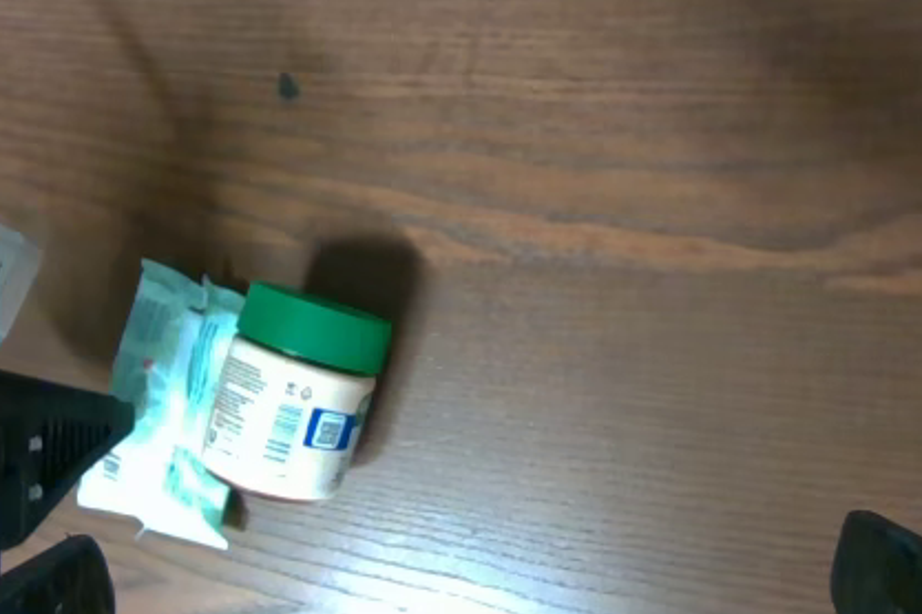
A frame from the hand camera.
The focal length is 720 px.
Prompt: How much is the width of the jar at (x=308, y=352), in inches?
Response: 2.4

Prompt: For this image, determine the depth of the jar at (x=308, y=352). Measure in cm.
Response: 29.5

